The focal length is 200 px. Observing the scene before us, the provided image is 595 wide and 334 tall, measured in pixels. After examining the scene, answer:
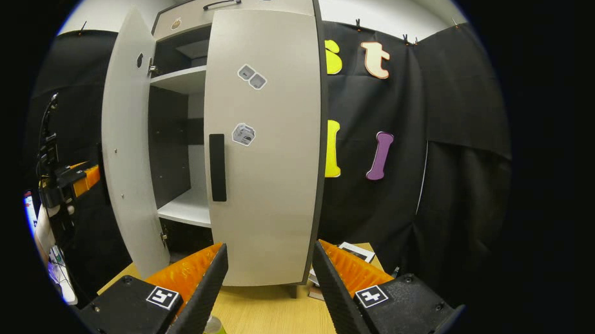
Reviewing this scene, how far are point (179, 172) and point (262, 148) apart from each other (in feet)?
1.54

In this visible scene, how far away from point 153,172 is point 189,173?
0.826ft

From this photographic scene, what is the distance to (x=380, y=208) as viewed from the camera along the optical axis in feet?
3.65

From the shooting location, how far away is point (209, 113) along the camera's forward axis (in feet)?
1.19

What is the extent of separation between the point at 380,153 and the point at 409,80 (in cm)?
61.2

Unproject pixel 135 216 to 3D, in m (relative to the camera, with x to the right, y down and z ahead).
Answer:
(-0.459, 0.157, 0.391)

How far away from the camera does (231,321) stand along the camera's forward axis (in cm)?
37.9

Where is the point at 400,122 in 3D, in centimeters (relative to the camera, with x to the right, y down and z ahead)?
(62.8, -30.5, 100.0)

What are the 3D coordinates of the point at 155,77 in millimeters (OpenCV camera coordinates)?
(-415, -331, 406)

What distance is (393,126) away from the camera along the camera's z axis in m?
1.00

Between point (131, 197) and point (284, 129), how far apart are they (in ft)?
1.54

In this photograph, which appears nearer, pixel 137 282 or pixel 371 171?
pixel 137 282

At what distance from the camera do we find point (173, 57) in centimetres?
47.5

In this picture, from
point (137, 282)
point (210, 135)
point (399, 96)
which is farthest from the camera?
point (399, 96)

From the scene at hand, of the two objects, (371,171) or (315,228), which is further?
(371,171)

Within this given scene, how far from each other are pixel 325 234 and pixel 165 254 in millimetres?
899

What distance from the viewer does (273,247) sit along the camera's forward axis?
45.7 cm

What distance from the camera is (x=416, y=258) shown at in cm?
99.3

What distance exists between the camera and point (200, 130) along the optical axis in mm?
728

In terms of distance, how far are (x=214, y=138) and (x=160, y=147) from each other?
1.104 ft

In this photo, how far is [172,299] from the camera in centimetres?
5.0

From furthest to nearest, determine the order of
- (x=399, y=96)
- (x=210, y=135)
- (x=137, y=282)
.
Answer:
(x=399, y=96) → (x=210, y=135) → (x=137, y=282)
